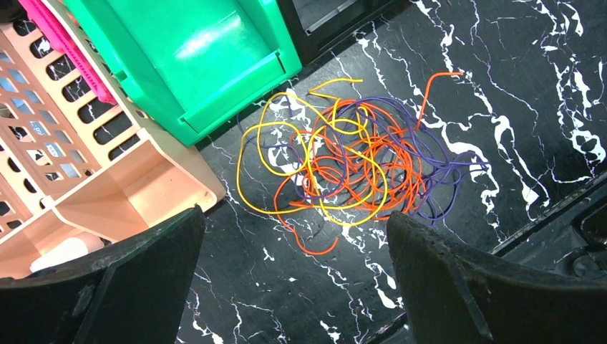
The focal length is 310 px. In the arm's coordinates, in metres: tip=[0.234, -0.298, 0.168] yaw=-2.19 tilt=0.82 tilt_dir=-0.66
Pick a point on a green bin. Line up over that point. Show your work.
Green bin: pixel (199, 54)
Where the gripper would land: (288, 184)
Offset right in the picture ≈ -0.082 m
Offset up in the picture ≈ 0.121 m
Picture right, in the arm's axes = (cos(yaw), sin(yaw)) = (cos(-2.19), sin(-2.19)) = (-0.580, -0.814)
Picture up, in the arm's axes = (-sin(yaw), cos(yaw)) = (0.814, -0.580)
Move = offset right × picture right + offset up × picture up = -0.082 × (-0.580, -0.814) + 0.121 × (0.814, -0.580) = (0.146, -0.003) m
New position = tip + move = (0.234, -0.298) + (0.146, -0.003) = (0.380, -0.301) m
Distance to move = √(0.146² + (-0.003)²) = 0.146 m
Lined up before the move (within 0.02 m)? 0.146 ≥ 0.02, so no
